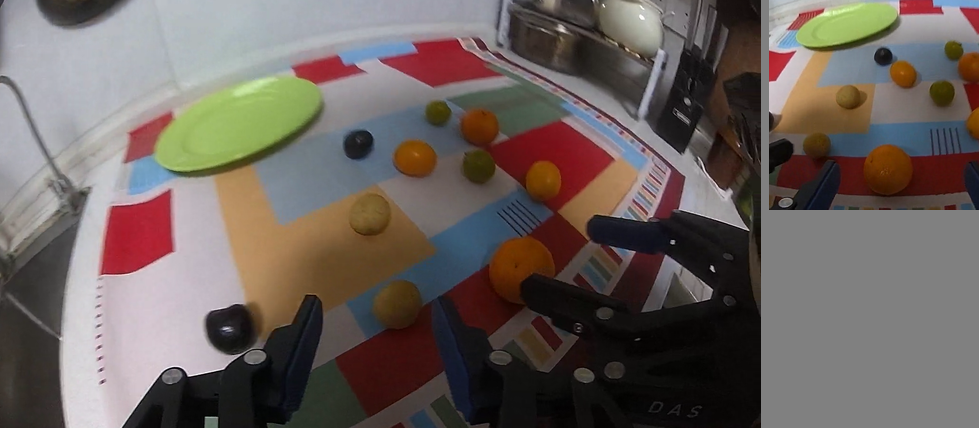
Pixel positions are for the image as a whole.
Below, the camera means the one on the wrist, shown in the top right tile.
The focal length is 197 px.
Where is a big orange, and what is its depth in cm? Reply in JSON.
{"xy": [888, 169], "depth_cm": 13.6}
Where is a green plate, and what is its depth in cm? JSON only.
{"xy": [848, 25], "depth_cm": 38.6}
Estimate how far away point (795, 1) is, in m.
0.452
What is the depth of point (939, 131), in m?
0.196
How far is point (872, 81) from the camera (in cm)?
25.5
